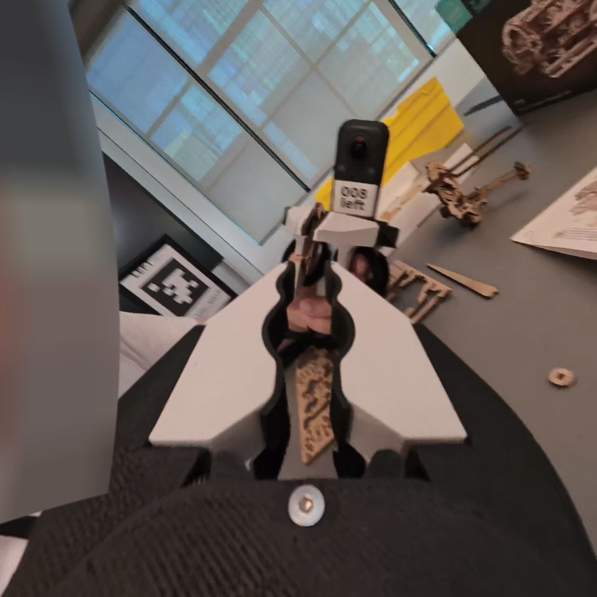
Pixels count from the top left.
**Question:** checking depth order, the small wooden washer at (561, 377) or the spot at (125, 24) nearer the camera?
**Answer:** small wooden washer at (561, 377)

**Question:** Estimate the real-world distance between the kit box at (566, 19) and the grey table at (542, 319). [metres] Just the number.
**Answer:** 0.29

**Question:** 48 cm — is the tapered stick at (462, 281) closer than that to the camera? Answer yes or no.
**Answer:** yes

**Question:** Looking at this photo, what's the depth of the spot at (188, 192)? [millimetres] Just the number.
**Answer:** 2839

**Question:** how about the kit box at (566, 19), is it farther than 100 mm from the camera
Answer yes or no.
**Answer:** yes

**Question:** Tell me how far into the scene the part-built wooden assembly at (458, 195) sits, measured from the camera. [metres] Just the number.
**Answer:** 0.30

